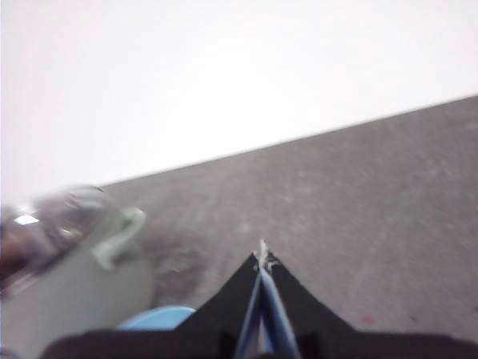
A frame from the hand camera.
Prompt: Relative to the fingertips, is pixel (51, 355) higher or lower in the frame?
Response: Lower

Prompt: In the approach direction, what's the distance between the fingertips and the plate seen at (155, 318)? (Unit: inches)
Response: Approximately 5.9 inches

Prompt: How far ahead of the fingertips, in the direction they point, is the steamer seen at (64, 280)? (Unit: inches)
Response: Approximately 5.6 inches

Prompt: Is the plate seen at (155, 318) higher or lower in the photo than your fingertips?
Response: Lower

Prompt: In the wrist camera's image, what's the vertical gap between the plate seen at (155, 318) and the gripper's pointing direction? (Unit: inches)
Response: Down by 6.1 inches

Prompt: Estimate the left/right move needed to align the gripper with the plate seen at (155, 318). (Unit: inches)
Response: Left by 3.8 inches

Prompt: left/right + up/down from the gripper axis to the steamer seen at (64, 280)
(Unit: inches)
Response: Left by 6.5 inches, down by 4.2 inches

